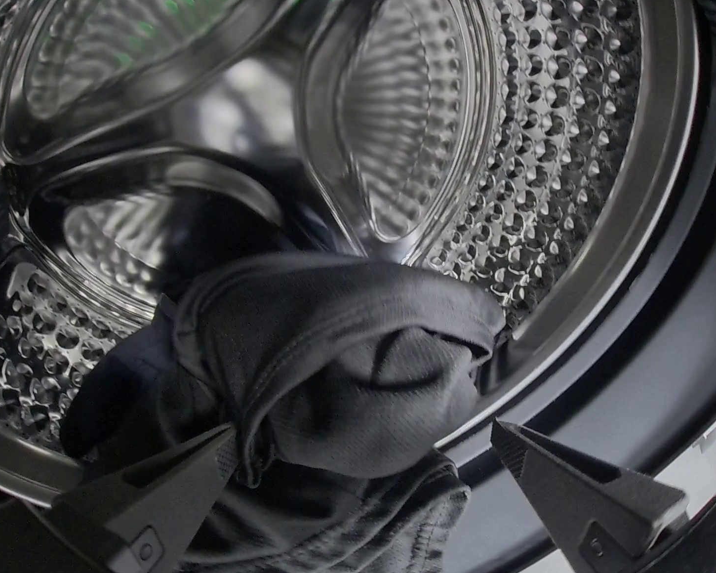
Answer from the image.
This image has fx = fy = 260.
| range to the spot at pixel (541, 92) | 172 mm |
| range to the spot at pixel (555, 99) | 163 mm |
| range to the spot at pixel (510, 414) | 114 mm |
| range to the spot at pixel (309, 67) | 160 mm |
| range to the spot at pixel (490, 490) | 98 mm |
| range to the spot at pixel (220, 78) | 144 mm |
